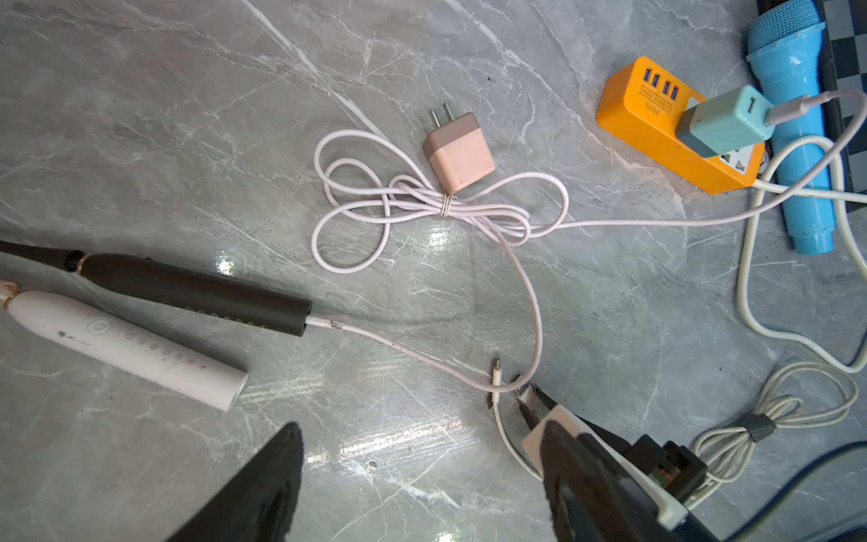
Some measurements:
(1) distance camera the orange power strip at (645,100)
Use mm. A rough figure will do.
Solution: 259 mm.
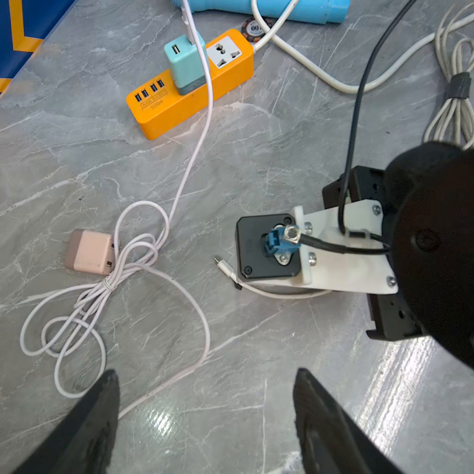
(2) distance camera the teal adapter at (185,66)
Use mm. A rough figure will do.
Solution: 276 mm.
